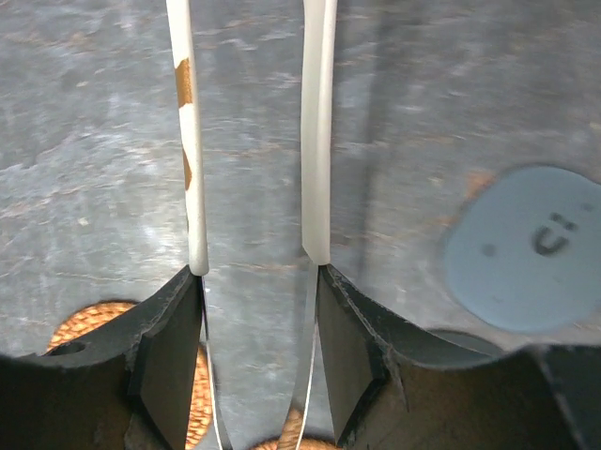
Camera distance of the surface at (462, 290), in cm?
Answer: Approximately 21 centimeters.
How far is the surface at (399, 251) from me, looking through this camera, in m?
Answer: Approximately 0.21 meters.
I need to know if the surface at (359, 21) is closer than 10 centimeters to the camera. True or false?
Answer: False.
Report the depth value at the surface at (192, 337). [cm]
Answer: Approximately 12 centimeters.
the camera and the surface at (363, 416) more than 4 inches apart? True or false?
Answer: False.
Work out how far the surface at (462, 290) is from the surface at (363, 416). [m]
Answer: Approximately 0.15 meters.
